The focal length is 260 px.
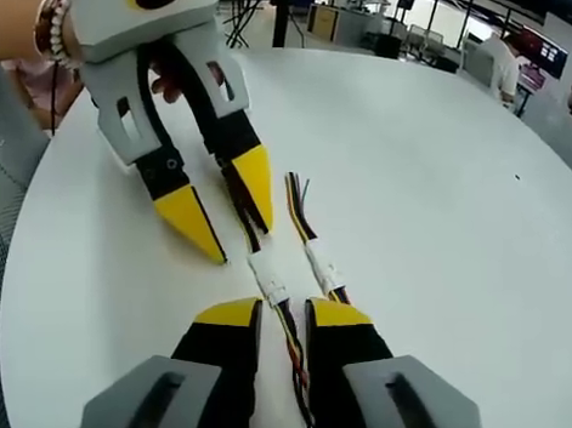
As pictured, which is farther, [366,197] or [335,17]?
[335,17]

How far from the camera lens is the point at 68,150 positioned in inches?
7.44

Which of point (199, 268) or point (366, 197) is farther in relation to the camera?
point (366, 197)

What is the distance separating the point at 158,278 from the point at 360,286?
4.66 inches

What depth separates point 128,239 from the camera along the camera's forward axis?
5.66 inches

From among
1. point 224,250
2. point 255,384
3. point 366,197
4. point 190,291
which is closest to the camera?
point 255,384

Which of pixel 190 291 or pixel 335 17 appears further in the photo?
pixel 335 17

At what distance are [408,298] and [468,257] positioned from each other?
77 mm

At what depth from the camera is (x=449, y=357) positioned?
0.117m

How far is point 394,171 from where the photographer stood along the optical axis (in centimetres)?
22.8

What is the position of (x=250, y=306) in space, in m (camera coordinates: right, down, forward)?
(-0.015, 0.041, 0.108)

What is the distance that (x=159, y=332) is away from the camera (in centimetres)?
11.2

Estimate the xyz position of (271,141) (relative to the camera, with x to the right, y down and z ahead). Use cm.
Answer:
(-1.3, -6.8, 23.3)

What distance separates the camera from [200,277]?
0.138 m

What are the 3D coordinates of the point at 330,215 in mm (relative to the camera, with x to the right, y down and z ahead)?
(32, 1, 182)

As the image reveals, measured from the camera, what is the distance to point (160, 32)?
96 millimetres

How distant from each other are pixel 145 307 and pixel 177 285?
0.077ft

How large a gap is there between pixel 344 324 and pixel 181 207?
3.68 inches

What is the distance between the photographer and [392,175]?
225 mm

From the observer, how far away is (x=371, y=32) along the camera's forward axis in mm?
3899

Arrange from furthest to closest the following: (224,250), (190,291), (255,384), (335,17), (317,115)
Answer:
(335,17)
(317,115)
(224,250)
(190,291)
(255,384)

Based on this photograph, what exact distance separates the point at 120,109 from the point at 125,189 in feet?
0.273

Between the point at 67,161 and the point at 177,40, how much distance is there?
176 millimetres
